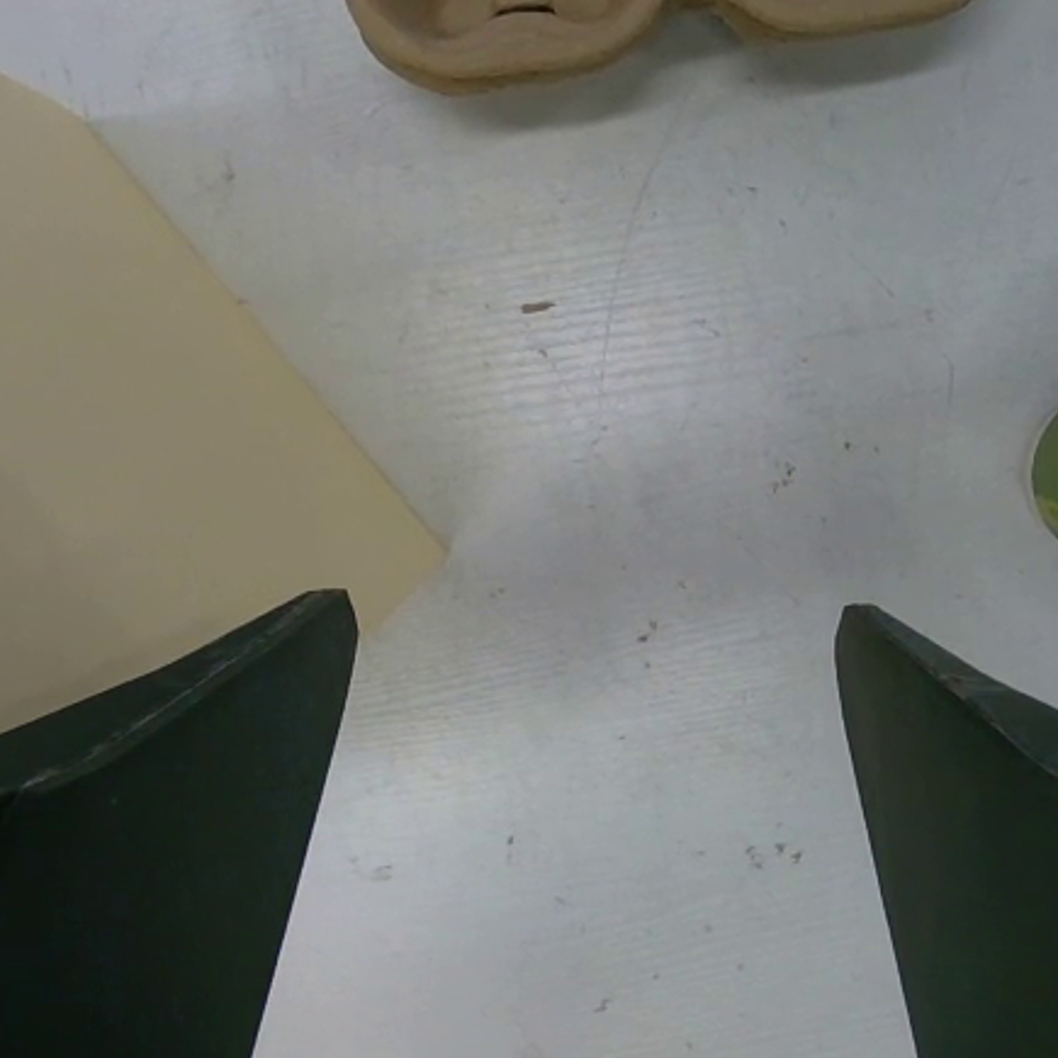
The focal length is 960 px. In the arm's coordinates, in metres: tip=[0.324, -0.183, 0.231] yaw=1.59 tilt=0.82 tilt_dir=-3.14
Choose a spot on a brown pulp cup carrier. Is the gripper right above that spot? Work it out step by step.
Brown pulp cup carrier: pixel (468, 1)
Spot straight below the gripper: (608, 514)
Error right in the picture: about -0.050 m
Error up in the picture: about 0.178 m
Picture right, in the arm's axes = (cos(yaw), sin(yaw)) = (cos(1.59), sin(1.59)) = (-0.019, 1.000)
Picture up, in the arm's axes = (-sin(yaw), cos(yaw)) = (-1.000, -0.019)
Move = error right * picture right + error up * picture up = -0.050 * (-0.019, 1.000) + 0.178 * (-1.000, -0.019) = (-0.177, -0.053) m
Goal = tip + move = (0.324, -0.183) + (-0.177, -0.053) = (0.147, -0.236) m
Distance to move = sqrt((-0.177)^2 + (-0.053)^2) = 0.185 m
Lined up (within 0.02 m)? 0.185 >= 0.02, so no
